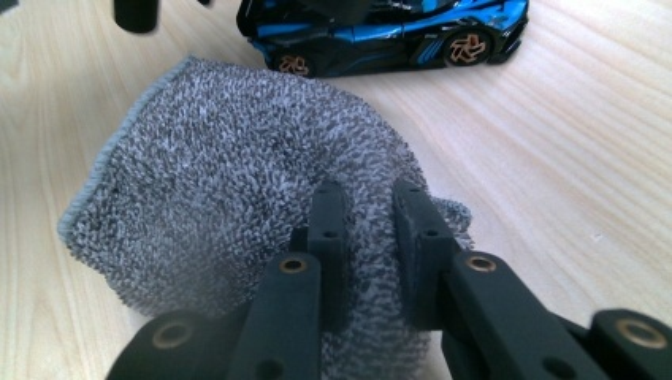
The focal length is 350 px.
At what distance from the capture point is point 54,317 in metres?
0.157

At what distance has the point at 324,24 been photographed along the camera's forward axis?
0.176 m

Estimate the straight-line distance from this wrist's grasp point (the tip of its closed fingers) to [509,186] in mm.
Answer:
70

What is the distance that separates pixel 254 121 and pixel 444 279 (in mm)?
69

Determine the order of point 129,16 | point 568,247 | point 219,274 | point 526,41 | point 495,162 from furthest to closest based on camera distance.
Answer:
point 129,16 → point 526,41 → point 495,162 → point 568,247 → point 219,274

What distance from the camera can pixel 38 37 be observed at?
299 millimetres

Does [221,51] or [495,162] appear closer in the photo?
[495,162]

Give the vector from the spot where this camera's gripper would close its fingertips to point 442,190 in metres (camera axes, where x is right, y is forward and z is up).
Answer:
(0.037, 0.035, 0.006)

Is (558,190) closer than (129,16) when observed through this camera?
Yes

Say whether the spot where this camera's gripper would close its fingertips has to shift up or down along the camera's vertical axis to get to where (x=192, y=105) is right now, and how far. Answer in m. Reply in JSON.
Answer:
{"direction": "up", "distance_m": 0.033}

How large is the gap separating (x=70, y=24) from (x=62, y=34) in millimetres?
12

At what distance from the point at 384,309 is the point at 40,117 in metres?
0.281

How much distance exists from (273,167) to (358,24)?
11.0 cm

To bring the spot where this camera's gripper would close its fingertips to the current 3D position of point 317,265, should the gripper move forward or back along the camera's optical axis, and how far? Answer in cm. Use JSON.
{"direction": "back", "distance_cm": 4.6}

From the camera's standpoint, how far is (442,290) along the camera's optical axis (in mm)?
70

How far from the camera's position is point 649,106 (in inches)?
5.73

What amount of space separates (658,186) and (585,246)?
0.038 metres

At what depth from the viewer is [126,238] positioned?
0.099m

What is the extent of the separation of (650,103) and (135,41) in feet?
1.046

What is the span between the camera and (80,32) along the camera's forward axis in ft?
0.944

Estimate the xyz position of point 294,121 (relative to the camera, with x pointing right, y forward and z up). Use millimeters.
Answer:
(-12, 101, 20)

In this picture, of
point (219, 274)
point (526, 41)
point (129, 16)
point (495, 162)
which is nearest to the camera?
point (219, 274)

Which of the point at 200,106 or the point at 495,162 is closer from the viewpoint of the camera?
the point at 200,106

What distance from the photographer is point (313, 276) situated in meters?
0.064

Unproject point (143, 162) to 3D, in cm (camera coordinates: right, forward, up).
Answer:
(-5.5, 9.8, 0.8)

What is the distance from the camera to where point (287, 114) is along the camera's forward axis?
0.336ft

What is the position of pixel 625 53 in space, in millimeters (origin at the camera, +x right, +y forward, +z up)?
(137, 161, 64)
